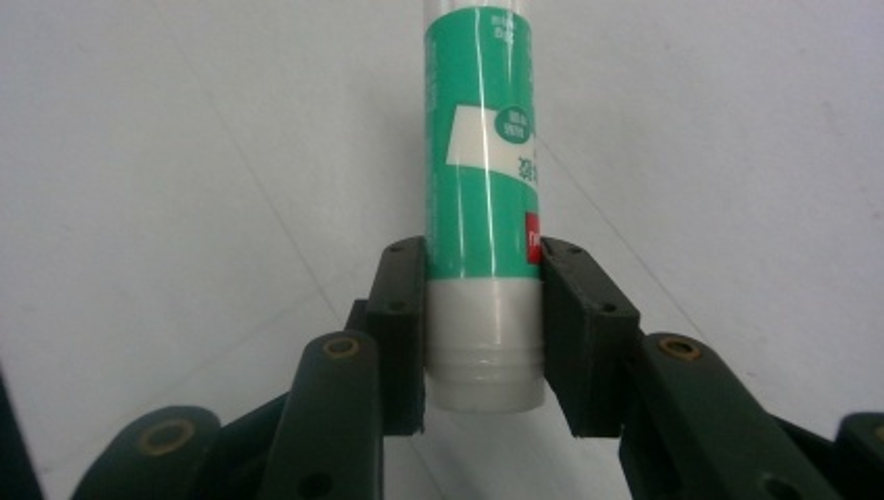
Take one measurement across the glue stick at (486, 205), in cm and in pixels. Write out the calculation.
True size ~ 2.0 cm
Opposite edges: (429, 206), (537, 205)
Size in the image = sqrt((537 - 429)**2 + (206 - 205)**2) = 108 px
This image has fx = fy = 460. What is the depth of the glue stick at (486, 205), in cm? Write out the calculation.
Depth = focal length * true size / size in the image = 460 * 2.0 / 108 = 8.5 cm
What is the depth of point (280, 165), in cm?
16.7
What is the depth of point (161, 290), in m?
0.159
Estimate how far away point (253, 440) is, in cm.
6.3
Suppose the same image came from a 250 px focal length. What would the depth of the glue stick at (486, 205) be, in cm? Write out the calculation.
Depth = focal length * true size / size in the image = 250 * 2.0 / 108 = 4.6 cm
